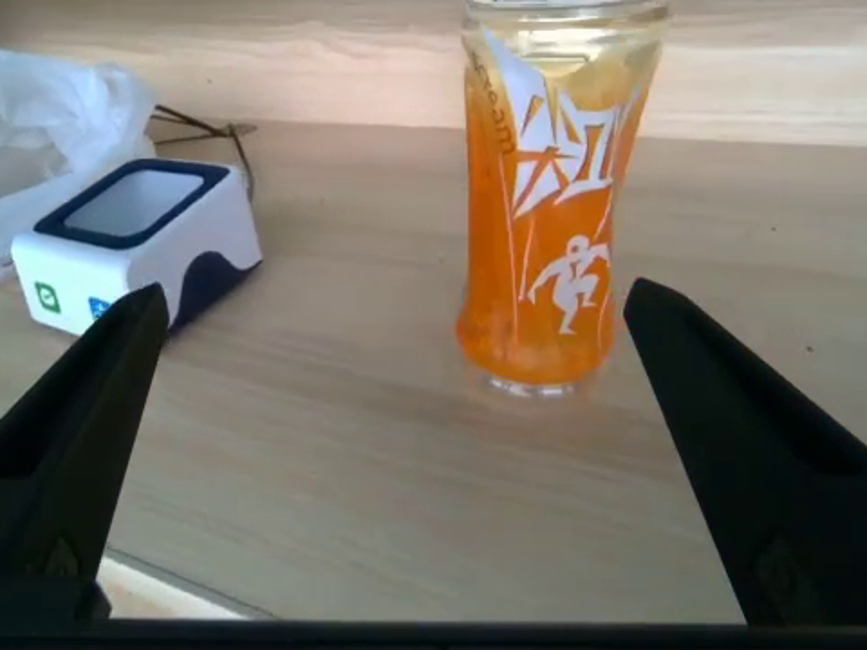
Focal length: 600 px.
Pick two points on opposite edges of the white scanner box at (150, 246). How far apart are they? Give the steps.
True size ≈ 13.5 cm
Edges: (17, 272), (254, 226)
Size in pixels = √((254 - 17)² + (272 - 226)²) = 241 px
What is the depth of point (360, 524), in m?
0.23
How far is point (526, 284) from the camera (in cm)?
22.5
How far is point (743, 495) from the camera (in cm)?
8.4
